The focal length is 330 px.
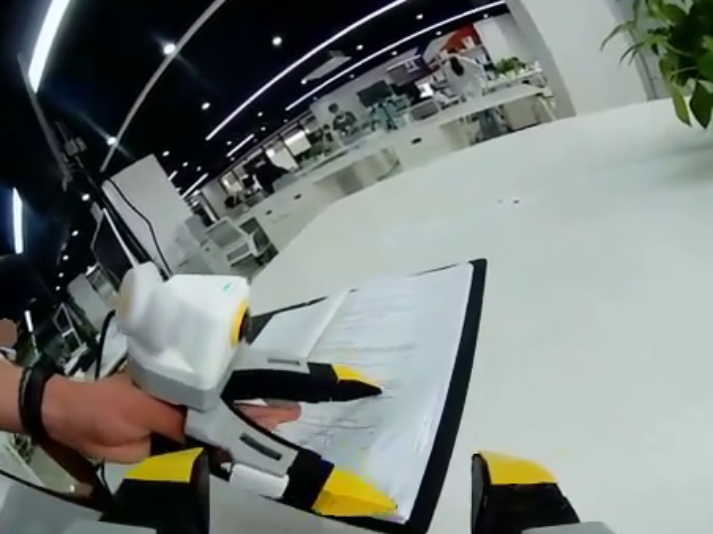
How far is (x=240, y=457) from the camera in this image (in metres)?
0.150

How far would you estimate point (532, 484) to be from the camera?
0.096 meters

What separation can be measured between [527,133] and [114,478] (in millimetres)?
1284

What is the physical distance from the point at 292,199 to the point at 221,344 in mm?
2823

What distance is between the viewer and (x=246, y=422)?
6.83 inches

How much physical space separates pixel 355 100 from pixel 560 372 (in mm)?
6126

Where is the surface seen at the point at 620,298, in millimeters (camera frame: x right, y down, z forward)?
(231, 17, 223)

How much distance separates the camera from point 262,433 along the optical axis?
0.170 m

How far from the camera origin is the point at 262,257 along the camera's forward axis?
3.460 m

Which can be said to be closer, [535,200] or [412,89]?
[535,200]

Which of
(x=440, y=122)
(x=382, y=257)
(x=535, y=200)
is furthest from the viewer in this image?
(x=440, y=122)

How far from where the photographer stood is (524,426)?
0.186m

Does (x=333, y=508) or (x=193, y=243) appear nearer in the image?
(x=333, y=508)

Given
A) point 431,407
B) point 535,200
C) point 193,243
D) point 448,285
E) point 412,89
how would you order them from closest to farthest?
point 431,407
point 448,285
point 535,200
point 193,243
point 412,89

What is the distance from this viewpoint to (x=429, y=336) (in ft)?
1.031

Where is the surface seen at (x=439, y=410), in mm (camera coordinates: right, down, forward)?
(64, 105, 228)

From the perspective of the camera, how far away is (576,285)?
0.268m

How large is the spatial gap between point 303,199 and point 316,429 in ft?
8.779

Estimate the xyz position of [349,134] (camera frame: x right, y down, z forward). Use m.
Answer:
(-0.092, -2.260, 5.365)

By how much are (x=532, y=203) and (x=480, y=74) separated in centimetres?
424.9

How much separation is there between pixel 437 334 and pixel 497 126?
461.2 centimetres

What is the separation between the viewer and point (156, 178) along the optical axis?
13.931ft

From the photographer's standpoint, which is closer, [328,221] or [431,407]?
[431,407]
